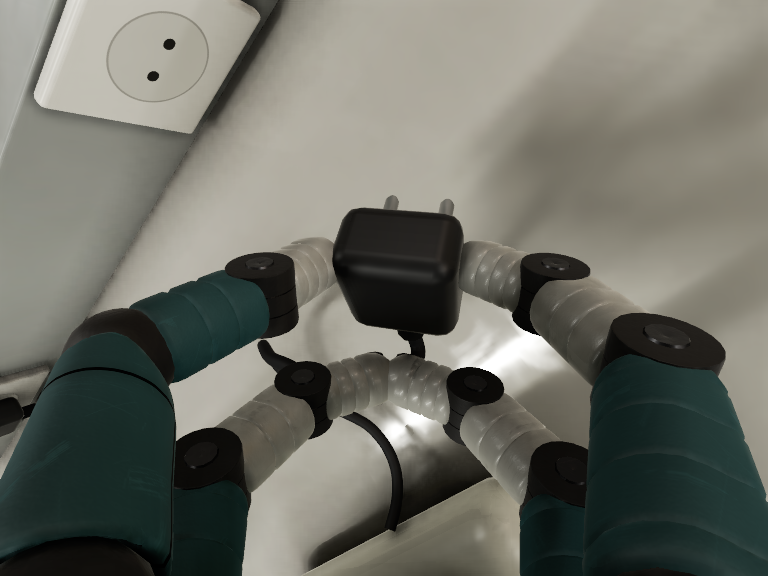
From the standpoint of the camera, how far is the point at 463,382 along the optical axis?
0.123 meters

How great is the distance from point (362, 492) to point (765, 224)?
24.4cm

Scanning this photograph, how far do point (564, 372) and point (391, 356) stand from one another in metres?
0.091

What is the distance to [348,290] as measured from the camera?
4.94 inches

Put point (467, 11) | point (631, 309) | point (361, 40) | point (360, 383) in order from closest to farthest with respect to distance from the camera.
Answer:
1. point (631, 309)
2. point (360, 383)
3. point (467, 11)
4. point (361, 40)

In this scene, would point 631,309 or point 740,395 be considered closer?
point 631,309

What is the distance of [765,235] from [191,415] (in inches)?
14.24

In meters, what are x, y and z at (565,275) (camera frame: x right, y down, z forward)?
(0.042, -0.003, 0.101)

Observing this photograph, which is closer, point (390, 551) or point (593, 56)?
point (593, 56)

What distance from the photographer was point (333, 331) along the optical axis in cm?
26.2

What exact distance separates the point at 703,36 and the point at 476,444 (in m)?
0.172

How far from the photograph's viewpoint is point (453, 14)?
0.201 metres

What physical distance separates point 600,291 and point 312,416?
0.256 feet

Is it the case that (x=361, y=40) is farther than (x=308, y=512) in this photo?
No

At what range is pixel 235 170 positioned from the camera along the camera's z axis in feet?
0.911

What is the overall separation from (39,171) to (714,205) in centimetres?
32.4

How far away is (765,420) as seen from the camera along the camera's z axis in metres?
0.172

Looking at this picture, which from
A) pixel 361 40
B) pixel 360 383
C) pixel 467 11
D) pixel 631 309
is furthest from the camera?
pixel 361 40

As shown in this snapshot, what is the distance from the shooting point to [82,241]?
0.301 metres

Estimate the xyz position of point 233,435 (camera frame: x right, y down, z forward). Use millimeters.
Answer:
(-36, 35, 103)

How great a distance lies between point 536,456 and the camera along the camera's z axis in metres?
0.099

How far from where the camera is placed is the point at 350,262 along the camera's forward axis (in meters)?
0.116

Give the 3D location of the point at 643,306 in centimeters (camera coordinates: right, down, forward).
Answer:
(11.0, 0.8, 18.5)
